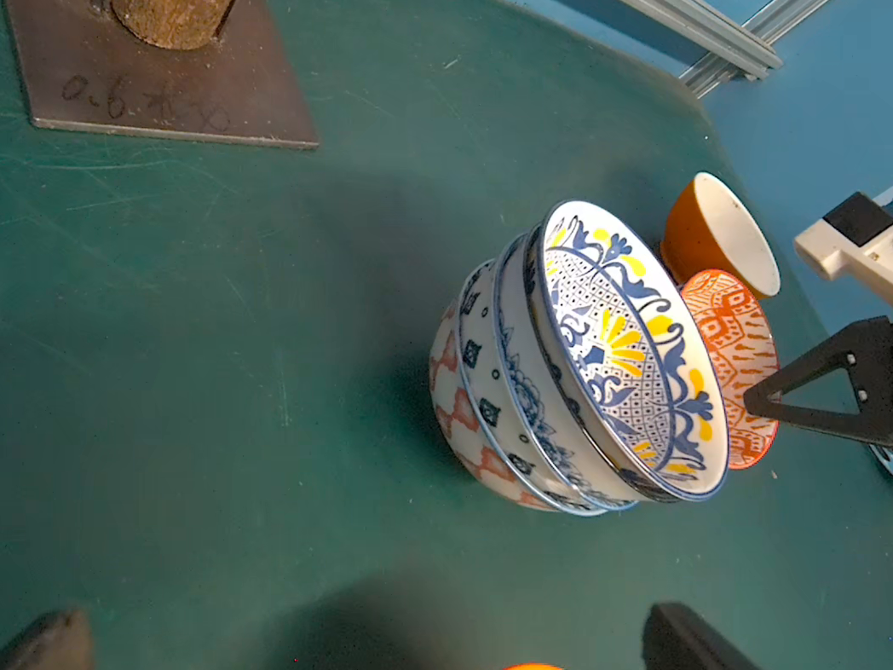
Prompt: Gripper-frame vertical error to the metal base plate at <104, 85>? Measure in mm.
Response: The up/down move of the end effector in its own frame that lines it up with the metal base plate at <104, 85> is 47 mm up.

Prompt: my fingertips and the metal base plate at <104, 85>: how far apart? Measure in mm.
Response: Straight-line range from the fingertips to the metal base plate at <104, 85>: 231 mm.

